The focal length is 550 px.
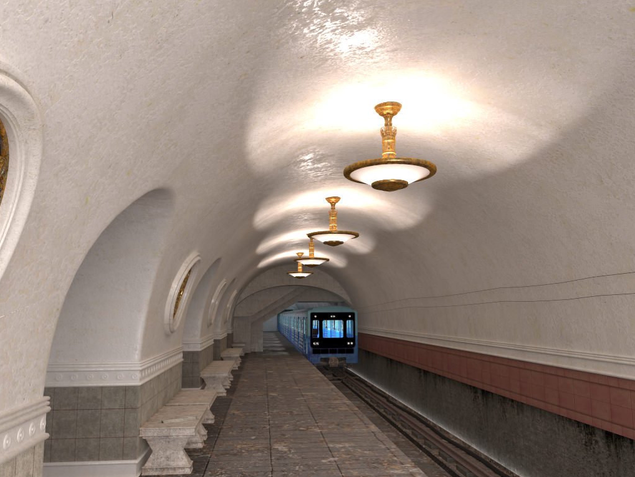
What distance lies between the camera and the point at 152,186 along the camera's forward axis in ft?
14.6

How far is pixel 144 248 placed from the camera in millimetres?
5916

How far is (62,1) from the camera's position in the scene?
211 cm

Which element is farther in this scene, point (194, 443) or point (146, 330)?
point (194, 443)

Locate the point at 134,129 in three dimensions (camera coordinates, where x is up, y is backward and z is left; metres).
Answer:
(0.68, -3.44, 1.14)

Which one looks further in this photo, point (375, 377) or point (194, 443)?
point (375, 377)

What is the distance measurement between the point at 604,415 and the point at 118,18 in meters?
7.01

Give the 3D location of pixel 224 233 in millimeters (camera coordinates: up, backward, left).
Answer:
(82, -9143, 1546)

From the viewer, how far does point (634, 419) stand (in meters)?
6.32

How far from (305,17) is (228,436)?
6147 mm

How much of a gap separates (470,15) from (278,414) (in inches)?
294

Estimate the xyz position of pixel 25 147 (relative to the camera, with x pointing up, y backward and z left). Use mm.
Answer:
(379, -2303, 1215)

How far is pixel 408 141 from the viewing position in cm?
725

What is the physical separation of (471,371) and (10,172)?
10.4 m

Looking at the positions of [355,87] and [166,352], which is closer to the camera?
[355,87]

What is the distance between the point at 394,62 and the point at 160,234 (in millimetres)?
2919

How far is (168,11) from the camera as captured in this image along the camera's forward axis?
278cm

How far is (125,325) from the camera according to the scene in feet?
20.2

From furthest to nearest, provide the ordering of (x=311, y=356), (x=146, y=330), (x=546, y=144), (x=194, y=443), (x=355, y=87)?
(x=311, y=356) → (x=194, y=443) → (x=146, y=330) → (x=546, y=144) → (x=355, y=87)

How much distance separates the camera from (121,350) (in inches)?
241

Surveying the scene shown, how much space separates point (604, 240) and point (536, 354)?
2.84 m

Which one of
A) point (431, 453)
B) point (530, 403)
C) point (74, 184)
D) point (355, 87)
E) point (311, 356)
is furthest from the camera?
point (311, 356)

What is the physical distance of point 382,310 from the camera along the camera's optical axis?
62.6 feet
